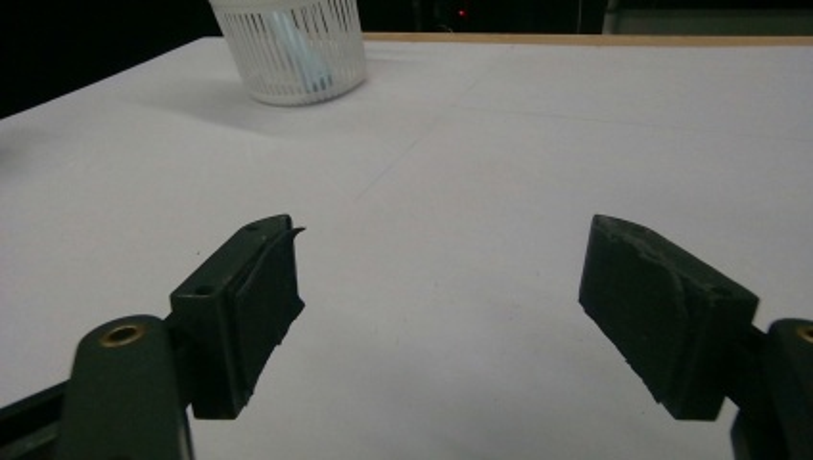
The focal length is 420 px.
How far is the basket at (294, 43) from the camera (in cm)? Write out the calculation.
Actual size ≈ 11.6 cm
Opposite edges: (231, 52), (363, 52)
Size in the image = 363 − 231 = 132 px
Distance = focal length × actual size / size in the image = 420 × 11.6 / 132 = 36.9 cm
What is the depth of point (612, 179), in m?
0.232
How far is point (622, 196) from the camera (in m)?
0.221
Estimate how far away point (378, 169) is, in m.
0.275
